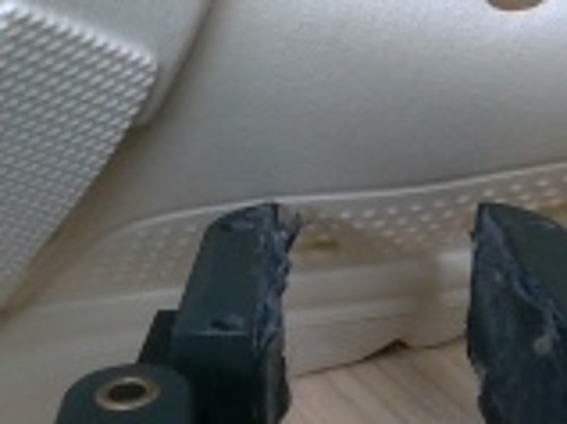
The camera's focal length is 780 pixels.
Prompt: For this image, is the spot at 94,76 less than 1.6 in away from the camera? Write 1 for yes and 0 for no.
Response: 0

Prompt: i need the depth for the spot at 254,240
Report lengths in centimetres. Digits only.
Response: 8.4

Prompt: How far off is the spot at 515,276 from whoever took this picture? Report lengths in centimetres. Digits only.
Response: 8.1

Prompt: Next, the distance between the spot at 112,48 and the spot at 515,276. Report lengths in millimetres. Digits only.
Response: 50

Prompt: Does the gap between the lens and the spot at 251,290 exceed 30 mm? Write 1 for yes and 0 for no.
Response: 1

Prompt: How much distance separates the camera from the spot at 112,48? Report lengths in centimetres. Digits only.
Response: 8.5

